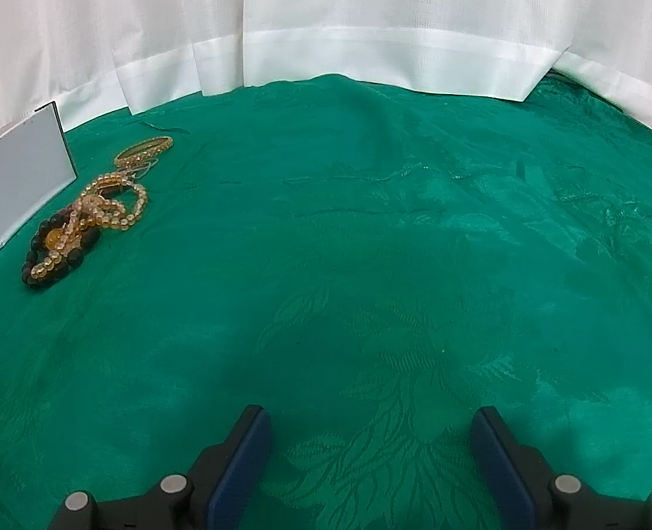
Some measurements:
From the camera's point of view, which is nearer: the point at <451, 193> or the point at <623, 139>? the point at <451, 193>
Estimate how far from the lens the point at <474, 300> is. Report lengths in inches. 6.7 inches
Which is farther from the spot the photo was taken from, the point at <650, 294> or the point at <570, 80>? the point at <570, 80>
Which one's nearer, the point at <243, 193> or the point at <243, 66>? the point at <243, 193>
Estimate the real-world distance between the point at <474, 300> and the point at <243, 193>. Report lengths in inches. 7.2 inches
Straight-line distance, the point at <623, 139> to the point at <243, 66>, in inches? 23.7 inches
